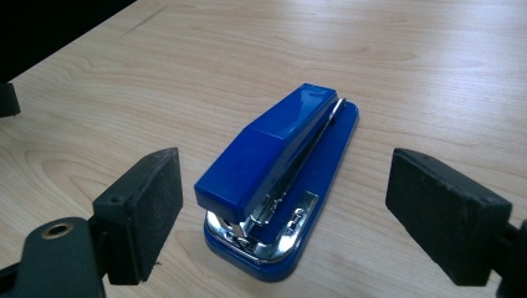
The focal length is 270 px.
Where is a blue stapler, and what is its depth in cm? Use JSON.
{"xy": [262, 188], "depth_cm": 11.8}
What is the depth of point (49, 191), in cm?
20.2
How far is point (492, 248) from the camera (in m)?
0.063
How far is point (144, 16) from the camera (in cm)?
38.8
